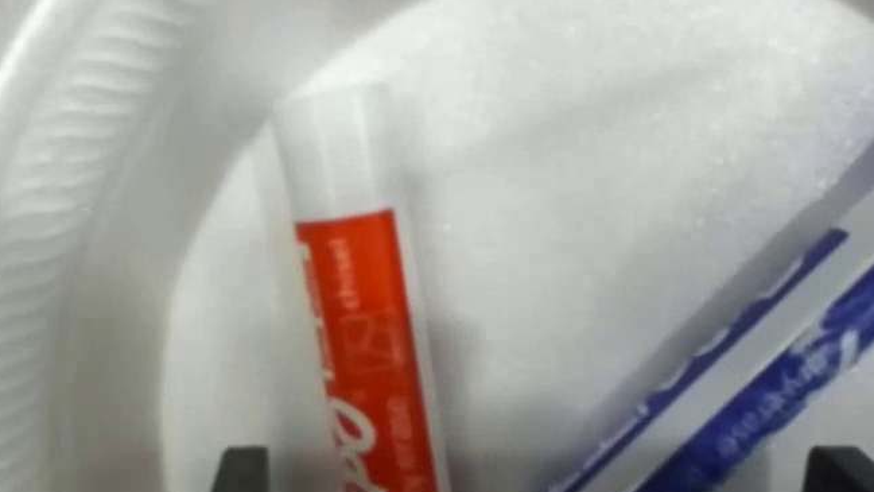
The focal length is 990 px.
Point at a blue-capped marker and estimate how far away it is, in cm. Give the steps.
Position in the image: (765, 378)
Edges: (762, 297), (835, 378)
Apparent size = √((835 − 762)² + (378 − 297)²) = 109 px
Actual size ≈ 1.6 cm
Depth = focal length × actual size ÷ apparent size = 990 × 1.6 ÷ 109 = 14.5 cm
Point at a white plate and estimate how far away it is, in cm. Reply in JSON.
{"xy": [53, 244], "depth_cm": 15.5}
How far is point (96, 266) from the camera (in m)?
0.162
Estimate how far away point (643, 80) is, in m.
0.158
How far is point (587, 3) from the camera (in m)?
0.156
